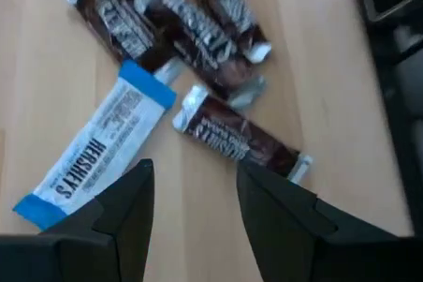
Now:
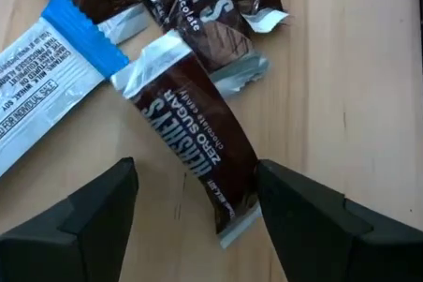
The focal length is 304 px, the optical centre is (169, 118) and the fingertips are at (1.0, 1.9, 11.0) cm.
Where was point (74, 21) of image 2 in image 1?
[140, 76]
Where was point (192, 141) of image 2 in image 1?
[227, 143]
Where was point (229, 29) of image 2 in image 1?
[237, 64]
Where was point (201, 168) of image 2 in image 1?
[238, 153]
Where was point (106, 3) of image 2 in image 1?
[156, 60]
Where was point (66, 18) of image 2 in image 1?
[135, 75]
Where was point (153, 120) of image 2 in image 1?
[200, 137]
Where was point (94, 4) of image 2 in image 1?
[149, 63]
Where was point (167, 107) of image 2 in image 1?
[205, 128]
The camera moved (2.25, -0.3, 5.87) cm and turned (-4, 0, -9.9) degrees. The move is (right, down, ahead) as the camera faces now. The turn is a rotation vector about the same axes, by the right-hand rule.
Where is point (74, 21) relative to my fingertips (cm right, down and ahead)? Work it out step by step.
In image 1: (140, 76)
Lens distortion: small
With the camera's turn undone = (140, 76) rotated by (4, 0, 9.9) degrees = (149, 50)
Parallax in x = 149 - 74 = 75 px
Pixels from centre = 149 - 169 = -20 px
Depth = (focal length * move right - pixels from centre * move ahead) / parallax = (304 * 2.25 - (-20) * 5.87) / 75 = (684 - (-117.4)) / 75 = 801.4 / 75 = 10.7 cm
Right of the camera = (x - centre x) * depth / focal length = (74 - 169) * 10.7 / 304 = -3.3 cm
Down from the camera = (y - centre y) * depth / focal length = (21 - 118) * 10.7 / 304 = -3.4 cm
From the fingertips = (right, down, depth) - fingertips = (-3.3, -3.4, 10.7) - (1.0, 1.9, 11.0) = (-4.3, -5.3, -0.3) cm
Between the fingers? no
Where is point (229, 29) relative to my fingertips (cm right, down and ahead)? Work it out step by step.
In image 1: (237, 64)
Lens distortion: small
With the camera's turn undone = (237, 64) rotated by (4, 0, 9.9) degrees = (248, 55)
Parallax in y = 55 - 29 = 26 px
Pixels from centre = 55 - 118 = -63 px
Depth = (focal length * move down - pixels from centre * move ahead) / parallax = (304 * (-0.3) - (-63) * 5.87) / 26 = (-91.2 - (-369.81)) / 26 = 278.61 / 26 = 10.7 cm
Right of the camera = (x - centre x) * depth / focal length = (229 - 169) * 10.7 / 304 = 2.1 cm
Down from the camera = (y - centre y) * depth / focal length = (29 - 118) * 10.7 / 304 = -3.1 cm
From the fingertips = (right, down, depth) - fingertips = (2.1, -3.1, 10.7) - (1.0, 1.9, 11.0) = (1.1, -5.0, -0.3) cm
Between the fingers? no
